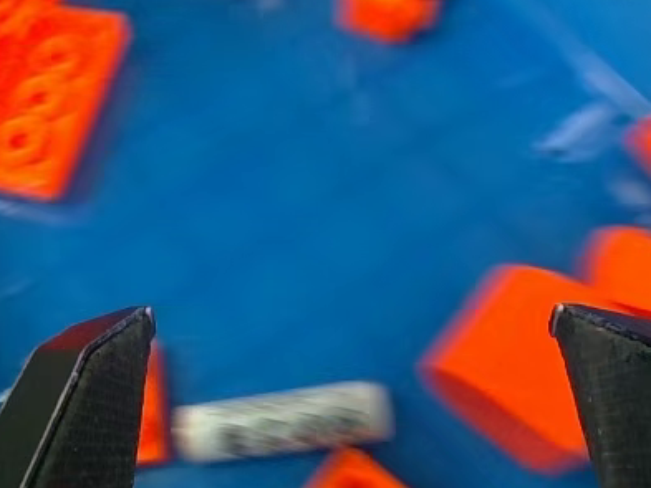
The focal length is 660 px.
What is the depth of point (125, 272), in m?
0.172
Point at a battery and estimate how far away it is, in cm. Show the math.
Location: (280, 419)
Endpoints: (173, 438), (393, 407)
Size in pixels = √((393 - 173)² + (438 - 407)²) = 222 px
True size ≈ 5.0 cm
Depth = focal length × true size / size in pixels = 660 × 5.0 / 222 = 14.9 cm
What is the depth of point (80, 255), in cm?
17.4
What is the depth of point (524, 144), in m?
0.178
